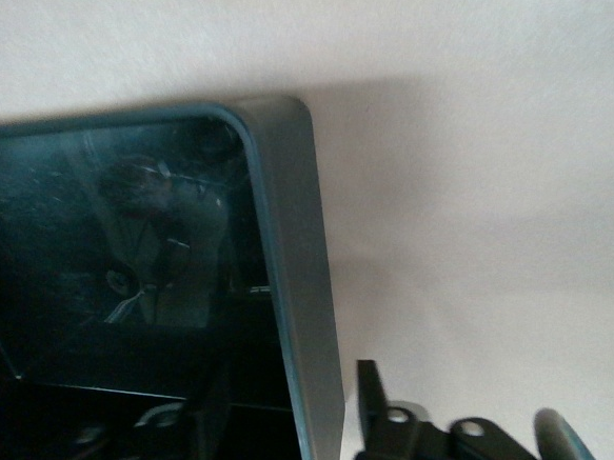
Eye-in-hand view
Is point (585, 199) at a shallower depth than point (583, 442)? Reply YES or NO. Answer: YES
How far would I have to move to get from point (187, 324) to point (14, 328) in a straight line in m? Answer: 0.145 meters
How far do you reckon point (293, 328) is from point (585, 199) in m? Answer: 0.158 meters
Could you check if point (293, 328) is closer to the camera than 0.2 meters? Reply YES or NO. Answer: YES
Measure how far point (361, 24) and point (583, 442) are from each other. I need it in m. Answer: 0.266 meters
